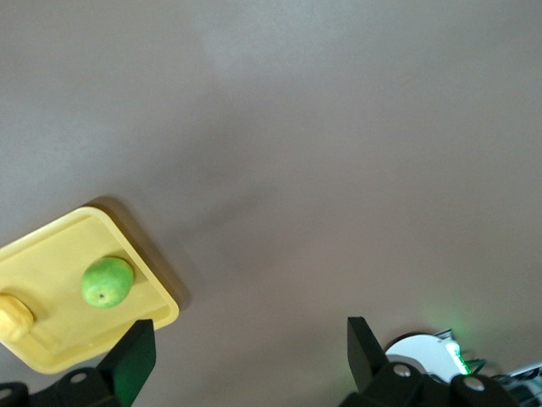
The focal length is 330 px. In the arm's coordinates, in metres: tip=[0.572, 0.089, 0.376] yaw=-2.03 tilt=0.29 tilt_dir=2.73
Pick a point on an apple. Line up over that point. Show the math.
Apple: pixel (107, 280)
Where the gripper would land: (259, 146)
Gap right in the picture ~ -0.248 m
Gap up in the picture ~ -0.195 m
Picture right, in the arm's axes = (cos(yaw), sin(yaw)) = (cos(-2.03), sin(-2.03)) = (-0.443, -0.896)
Picture up, in the arm's axes = (-sin(yaw), cos(yaw)) = (0.896, -0.443)
Move = gap right * picture right + gap up * picture up = -0.248 * (-0.443, -0.896) + (-0.195) * (0.896, -0.443) = (-0.065, 0.309) m
Target = tip + move = (0.572, 0.089) + (-0.065, 0.309) = (0.507, 0.398) m
Length of the move = sqrt((-0.065)**2 + 0.309**2) = 0.316 m
Lined up before the move (within 0.02 m)? 0.316 >= 0.02, so no
